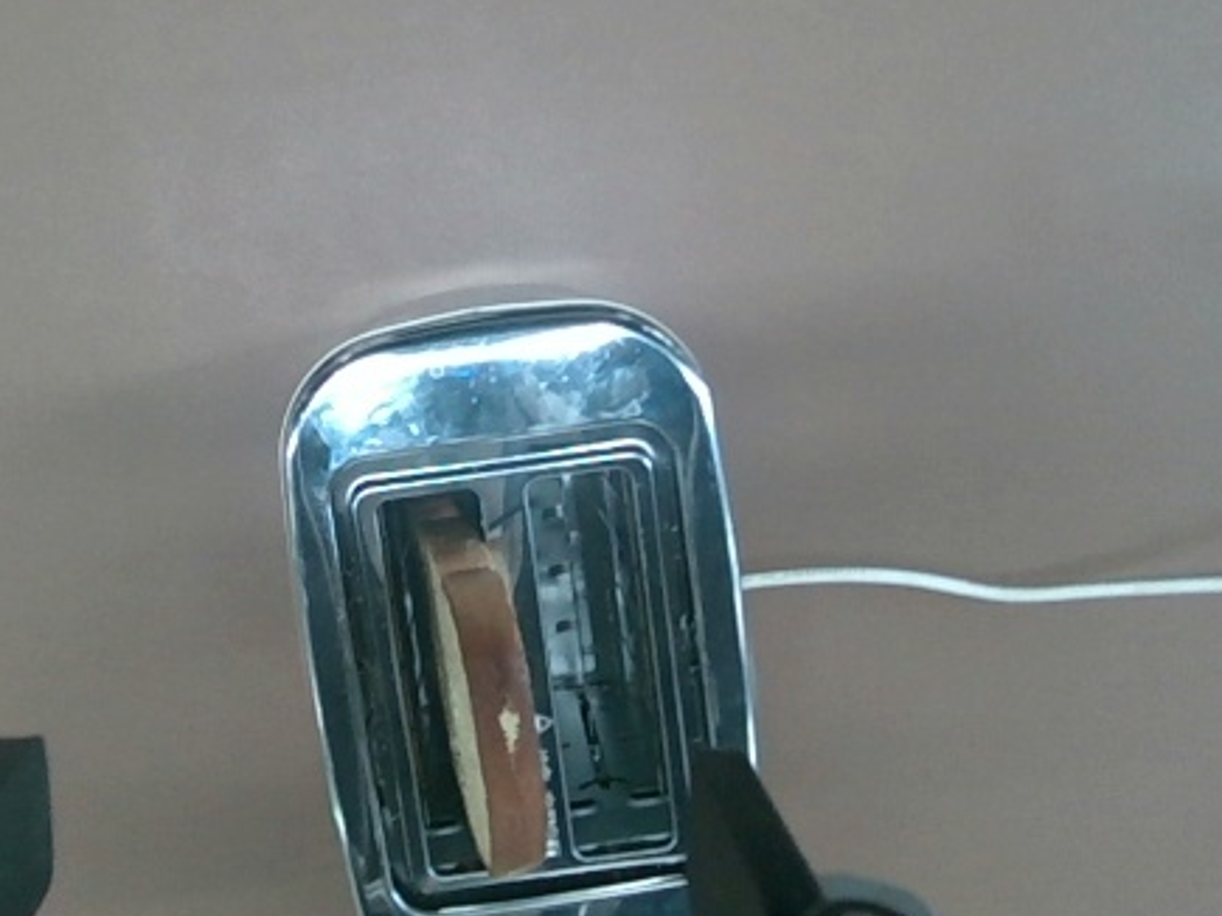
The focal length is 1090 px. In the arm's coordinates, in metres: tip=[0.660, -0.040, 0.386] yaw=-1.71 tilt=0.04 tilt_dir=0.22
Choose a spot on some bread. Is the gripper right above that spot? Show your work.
Bread: pixel (487, 692)
Where the gripper would land: (427, 501)
Offset right in the image ≈ 0.019 m
Offset up in the image ≈ -0.048 m
Image right, in the arm's axes = (cos(yaw), sin(yaw)) = (cos(-1.71), sin(-1.71)) = (-0.139, -0.990)
Image up, in the arm's axes = (-sin(yaw), cos(yaw)) = (0.990, -0.139)
Move = offset right · image right + offset up · image up = 0.019 · (-0.139, -0.990) + (-0.048) · (0.990, -0.139) = (-0.050, -0.012) m
New position = tip + move = (0.660, -0.040) + (-0.050, -0.012) = (0.610, -0.052) m
Distance to move = √((-0.050)² + (-0.012)²) = 0.051 m
Lined up (within 0.02 m)? 0.051 ≥ 0.02, so no
